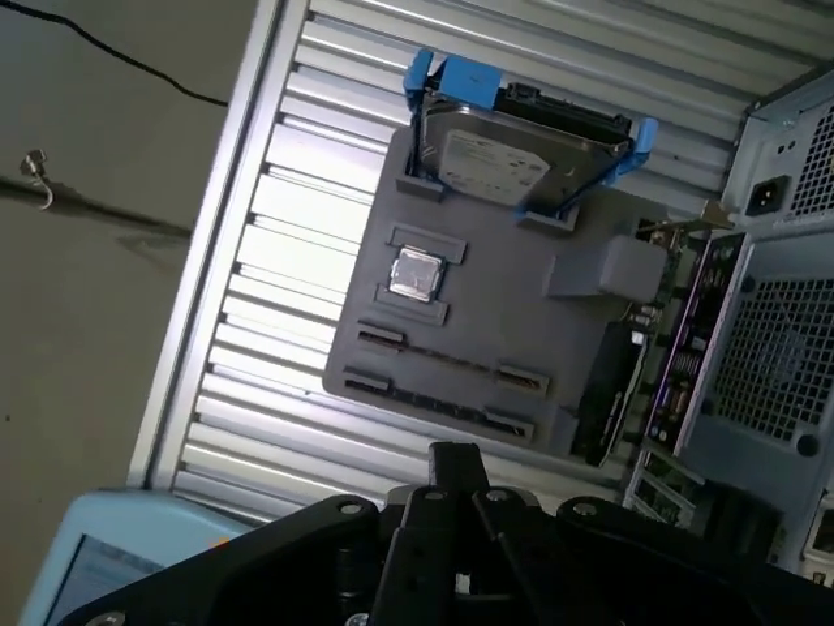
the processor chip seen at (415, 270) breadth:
3.7 centimeters
